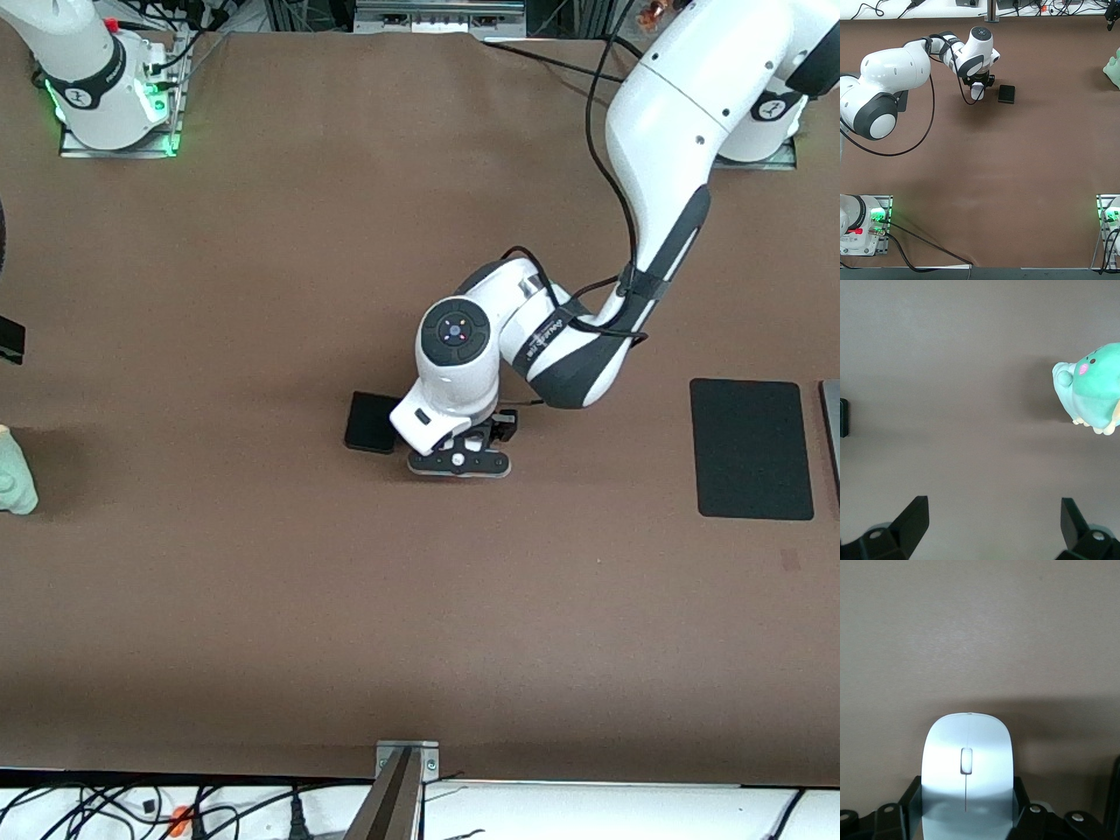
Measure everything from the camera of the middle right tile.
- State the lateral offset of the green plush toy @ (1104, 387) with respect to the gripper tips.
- 13.7 cm right or so.
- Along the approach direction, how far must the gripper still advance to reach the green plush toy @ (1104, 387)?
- Around 15.1 cm forward.
